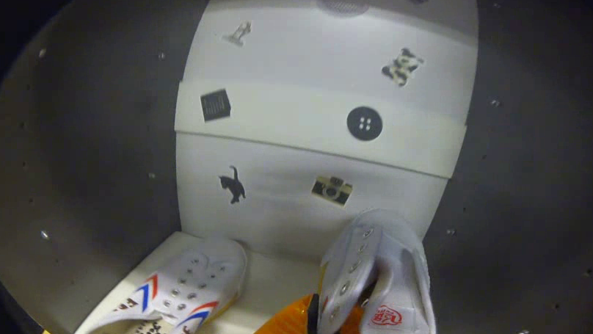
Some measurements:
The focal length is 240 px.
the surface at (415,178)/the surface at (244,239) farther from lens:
the surface at (244,239)
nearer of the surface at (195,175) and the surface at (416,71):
the surface at (416,71)
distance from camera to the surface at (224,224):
31 centimeters
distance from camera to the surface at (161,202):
28 centimeters
